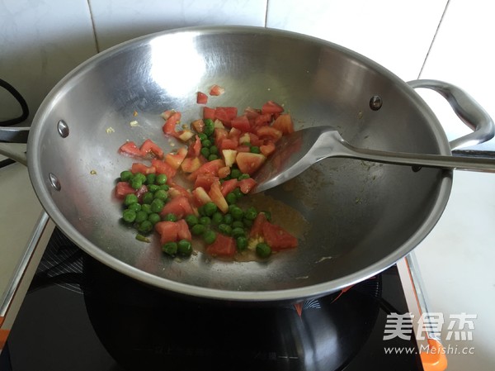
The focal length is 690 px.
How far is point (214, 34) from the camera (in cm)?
65.2
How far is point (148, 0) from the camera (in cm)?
63.9
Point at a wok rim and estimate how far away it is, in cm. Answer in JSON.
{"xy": [201, 290], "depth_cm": 46.2}
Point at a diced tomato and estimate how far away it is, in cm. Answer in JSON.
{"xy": [278, 237], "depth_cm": 60.2}
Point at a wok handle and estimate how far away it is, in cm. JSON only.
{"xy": [462, 111], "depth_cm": 58.8}
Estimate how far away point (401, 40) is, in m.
0.677
